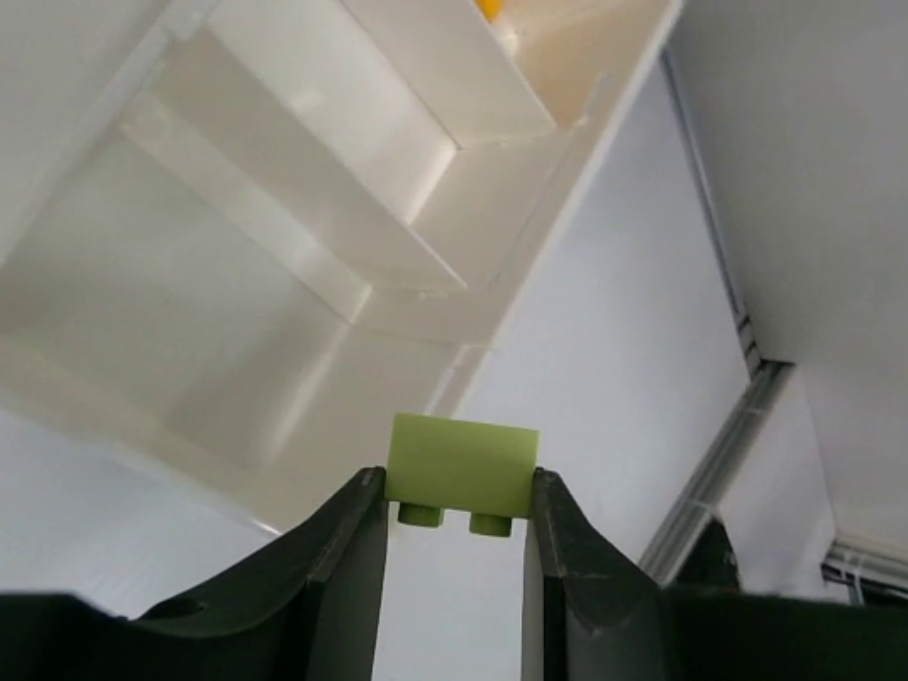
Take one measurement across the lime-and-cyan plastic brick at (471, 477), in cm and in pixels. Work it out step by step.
Real span ≈ 2.9 cm
Edges: (389, 466), (530, 485)
Span in pixels = √((530 − 389)² + (485 − 466)²) = 142 px
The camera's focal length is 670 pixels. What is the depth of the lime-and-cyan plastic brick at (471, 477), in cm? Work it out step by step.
Distance from the camera = focal length × real span / span in pixels = 670 × 2.9 / 142 = 13.7 cm
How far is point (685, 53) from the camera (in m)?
0.492
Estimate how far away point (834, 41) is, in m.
0.431
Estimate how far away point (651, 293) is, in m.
0.479
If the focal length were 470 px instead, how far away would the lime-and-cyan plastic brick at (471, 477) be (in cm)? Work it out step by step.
Distance from the camera = focal length × real span / span in pixels = 470 × 2.9 / 142 = 9.6 cm
